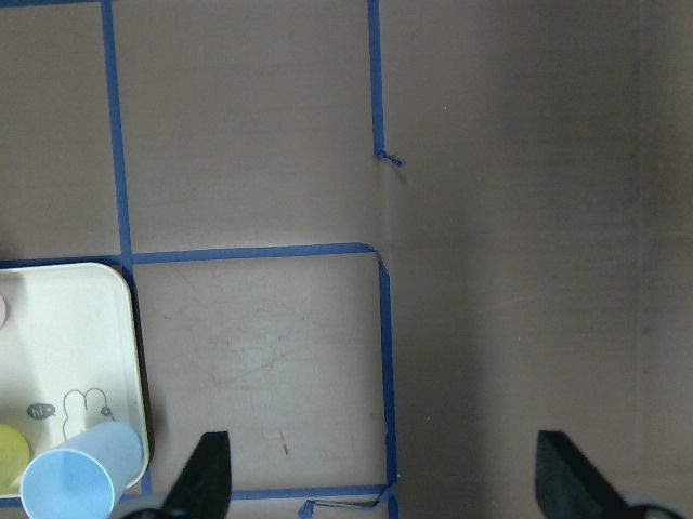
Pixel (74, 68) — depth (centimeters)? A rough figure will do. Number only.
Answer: 46
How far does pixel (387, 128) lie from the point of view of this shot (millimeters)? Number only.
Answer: 463
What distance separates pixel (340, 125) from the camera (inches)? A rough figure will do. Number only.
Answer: 18
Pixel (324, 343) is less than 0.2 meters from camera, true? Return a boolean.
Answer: false
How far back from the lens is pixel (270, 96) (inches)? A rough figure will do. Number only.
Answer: 18
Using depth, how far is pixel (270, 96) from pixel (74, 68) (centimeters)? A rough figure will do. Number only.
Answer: 18
